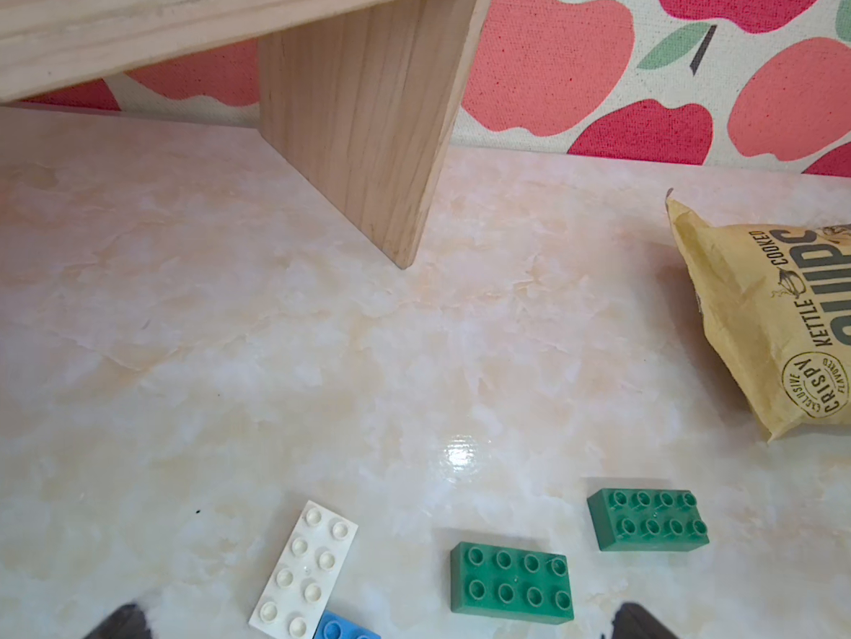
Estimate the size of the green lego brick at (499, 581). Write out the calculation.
Actual span: about 6.5 cm
Edges: (451, 575), (570, 590)
Span in the image = sqrt((570 - 451)^2 + (590 - 575)^2) = 120 px
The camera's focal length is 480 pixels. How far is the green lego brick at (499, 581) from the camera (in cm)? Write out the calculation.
Distance = focal length * actual span / span in the image = 480 * 6.5 / 120 = 26.0 cm
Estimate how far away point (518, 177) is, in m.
0.505
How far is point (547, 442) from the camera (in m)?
0.340
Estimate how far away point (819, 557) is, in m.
0.326
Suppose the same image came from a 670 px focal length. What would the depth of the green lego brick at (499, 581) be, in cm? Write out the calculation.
Distance = focal length * actual span / span in the image = 670 * 6.5 / 120 = 36.3 cm
